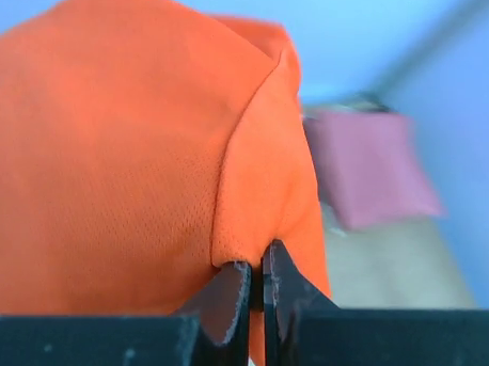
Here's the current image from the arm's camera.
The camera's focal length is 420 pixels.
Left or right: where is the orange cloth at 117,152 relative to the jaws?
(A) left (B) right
A
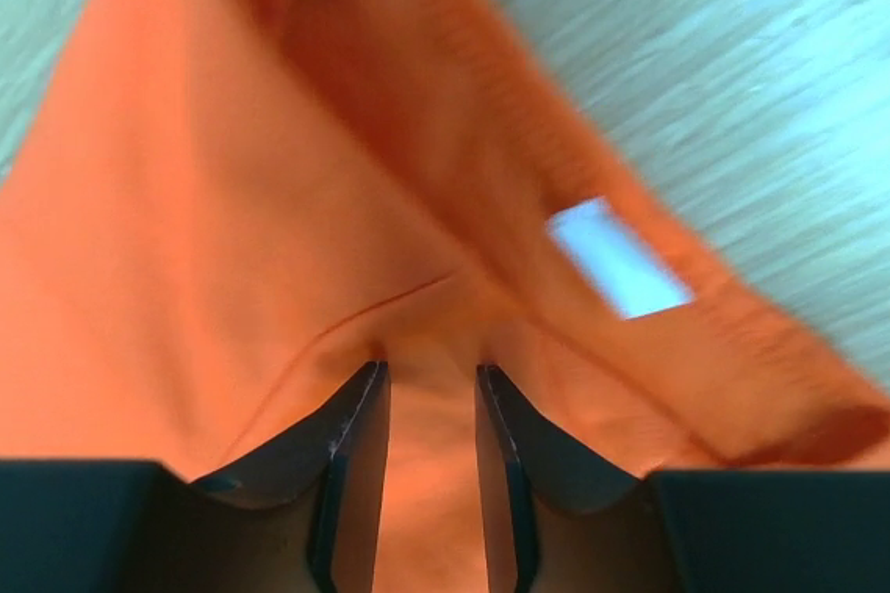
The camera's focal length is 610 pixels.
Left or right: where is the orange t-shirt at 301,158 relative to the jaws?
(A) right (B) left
B
